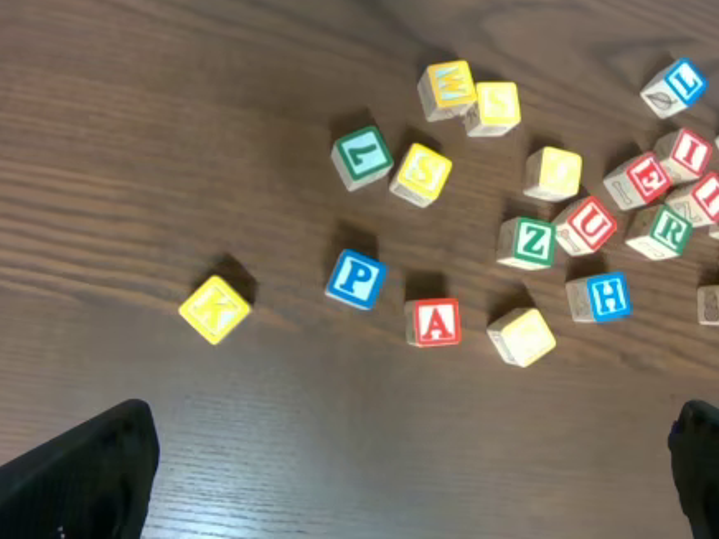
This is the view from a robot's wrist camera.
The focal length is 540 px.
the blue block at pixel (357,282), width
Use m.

0.032 m

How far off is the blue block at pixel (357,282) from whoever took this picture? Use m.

0.338 m

